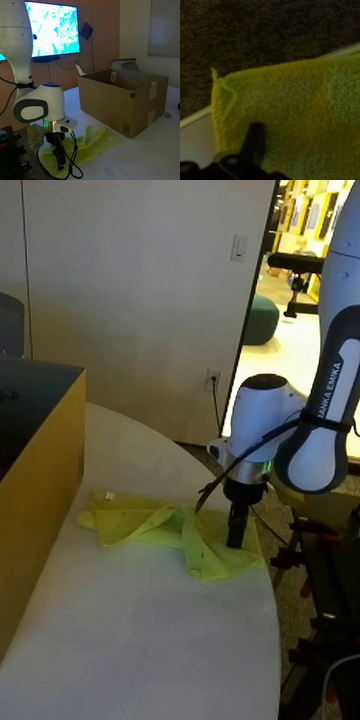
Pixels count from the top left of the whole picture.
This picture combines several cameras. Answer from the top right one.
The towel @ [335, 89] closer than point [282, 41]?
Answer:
yes
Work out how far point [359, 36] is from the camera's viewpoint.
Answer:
849mm
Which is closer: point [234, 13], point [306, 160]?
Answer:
point [306, 160]
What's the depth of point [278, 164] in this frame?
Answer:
154mm
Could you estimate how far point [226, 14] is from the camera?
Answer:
879mm
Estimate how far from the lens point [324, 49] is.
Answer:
867mm
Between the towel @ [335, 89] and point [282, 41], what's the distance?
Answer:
753mm
